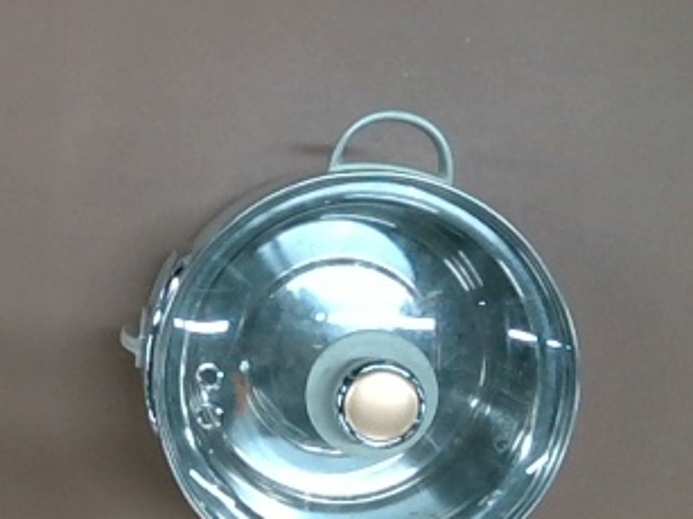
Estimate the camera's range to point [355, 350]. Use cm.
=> Roughly 46.3 centimeters from the viewpoint.
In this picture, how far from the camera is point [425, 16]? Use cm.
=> It's roughly 63.1 centimeters from the lens.
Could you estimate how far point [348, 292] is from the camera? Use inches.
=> I'd say 23.7 inches.
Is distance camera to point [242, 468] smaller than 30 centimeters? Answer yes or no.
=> No.
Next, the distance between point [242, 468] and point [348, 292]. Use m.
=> Around 0.144 meters, point to point.
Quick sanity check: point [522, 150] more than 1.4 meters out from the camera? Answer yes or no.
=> No.
